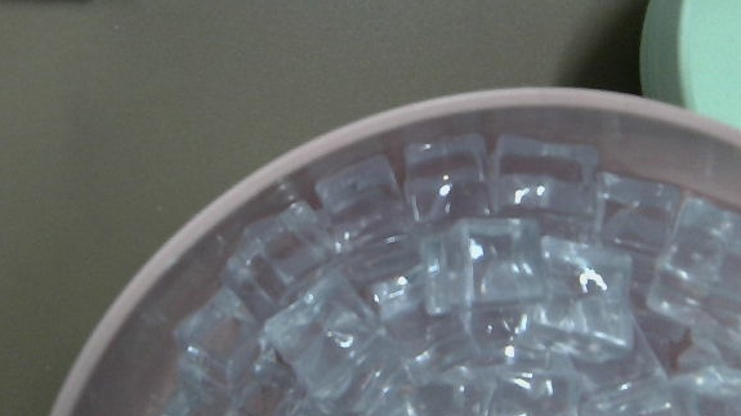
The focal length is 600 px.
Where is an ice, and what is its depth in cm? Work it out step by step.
Pixel: (445, 187)
Edges: (403, 185), (486, 173)
Apparent span = √((486 - 403)² + (185 - 173)²) = 84 px
True span ≈ 2.1 cm
Distance from the camera = focal length · true span / apparent span = 600 · 2.1 / 84 = 15.0 cm
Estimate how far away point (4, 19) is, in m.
0.202
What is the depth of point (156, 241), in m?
0.207
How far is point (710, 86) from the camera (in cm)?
21.0
